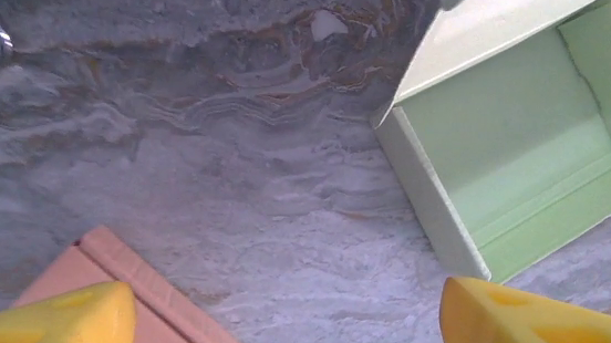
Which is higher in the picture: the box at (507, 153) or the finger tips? the box at (507, 153)
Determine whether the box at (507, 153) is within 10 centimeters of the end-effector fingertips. no
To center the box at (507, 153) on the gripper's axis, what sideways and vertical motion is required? 13.8 centimeters right, 5.1 centimeters down
